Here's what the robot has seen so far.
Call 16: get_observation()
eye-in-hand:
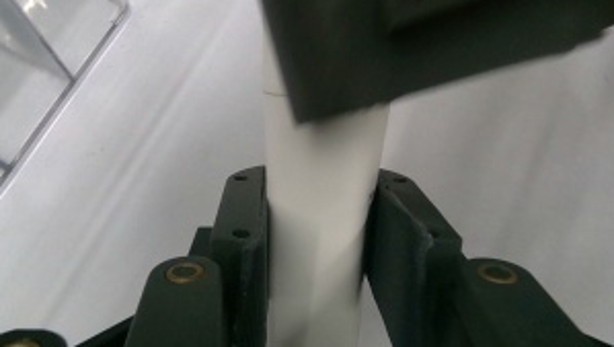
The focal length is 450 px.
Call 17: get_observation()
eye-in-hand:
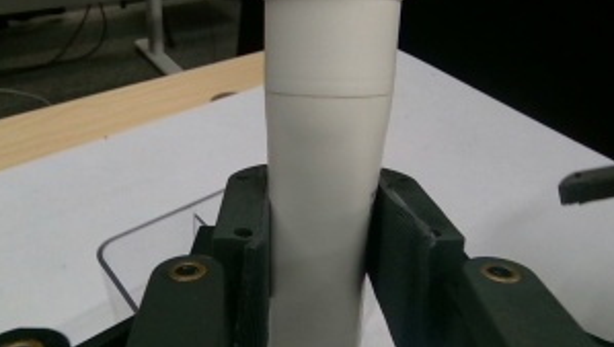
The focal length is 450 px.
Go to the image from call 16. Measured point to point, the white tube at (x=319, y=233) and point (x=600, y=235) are 14 cm apart.
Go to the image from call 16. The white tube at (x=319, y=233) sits 9 cm from the camera.
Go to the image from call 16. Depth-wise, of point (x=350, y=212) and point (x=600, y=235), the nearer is point (x=350, y=212).
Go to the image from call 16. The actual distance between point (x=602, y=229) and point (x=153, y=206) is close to 18 cm.
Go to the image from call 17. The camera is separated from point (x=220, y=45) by 196 cm.
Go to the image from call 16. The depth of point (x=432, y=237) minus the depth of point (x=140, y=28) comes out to -11 cm.
